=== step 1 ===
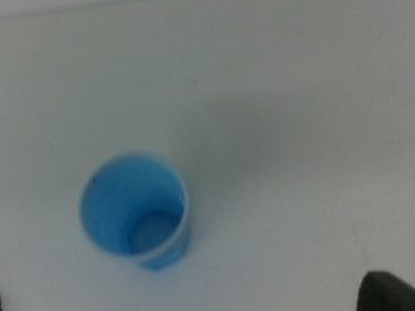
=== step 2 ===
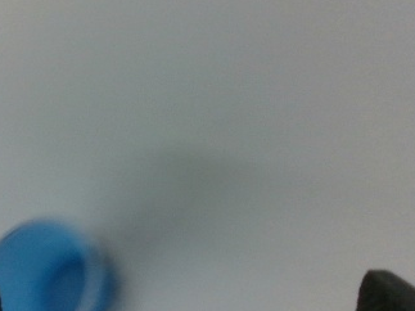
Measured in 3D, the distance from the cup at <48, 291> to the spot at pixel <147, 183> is 4.1 inches.
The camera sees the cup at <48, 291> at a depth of 14.7 inches.
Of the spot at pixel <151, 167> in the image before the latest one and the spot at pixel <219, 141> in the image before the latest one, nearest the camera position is the spot at pixel <151, 167> in the image before the latest one.
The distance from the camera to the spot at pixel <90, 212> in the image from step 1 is 14.3 inches.
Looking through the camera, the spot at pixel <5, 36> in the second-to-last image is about 20.7 inches away.
